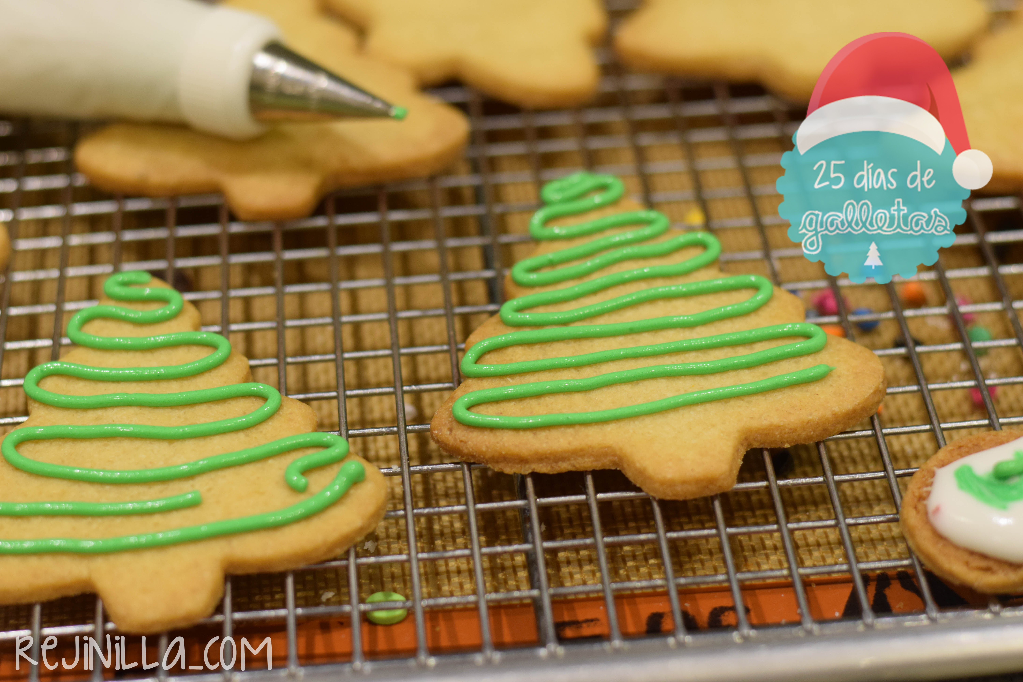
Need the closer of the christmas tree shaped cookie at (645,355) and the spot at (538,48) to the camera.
christmas tree shaped cookie at (645,355)
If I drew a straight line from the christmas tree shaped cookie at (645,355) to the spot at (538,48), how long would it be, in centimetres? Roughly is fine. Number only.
8
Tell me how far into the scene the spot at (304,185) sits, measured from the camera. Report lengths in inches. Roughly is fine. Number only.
10
